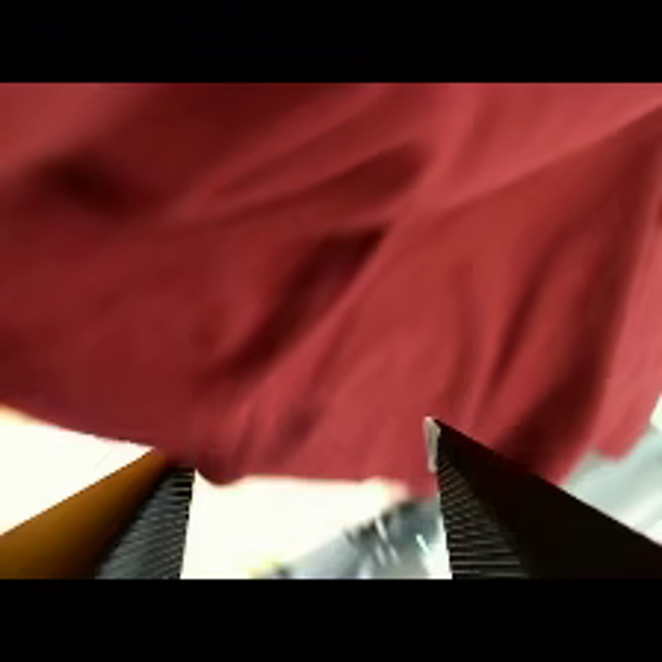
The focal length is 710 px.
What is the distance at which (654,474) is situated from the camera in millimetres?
442
